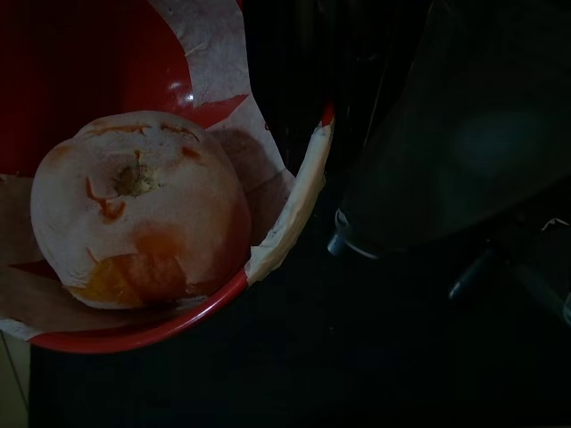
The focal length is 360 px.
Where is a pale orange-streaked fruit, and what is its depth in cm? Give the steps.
Position in the image: (139, 209)
Opposite edges: (33, 228), (242, 190)
Size in pixels = √((242 − 33)² + (228 − 190)²) = 212 px
True size ≈ 6.0 cm
Distance = focal length × true size / size in pixels = 360 × 6.0 / 212 = 10.2 cm
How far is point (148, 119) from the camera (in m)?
0.11
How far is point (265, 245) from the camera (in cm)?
8.3
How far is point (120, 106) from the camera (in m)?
0.16
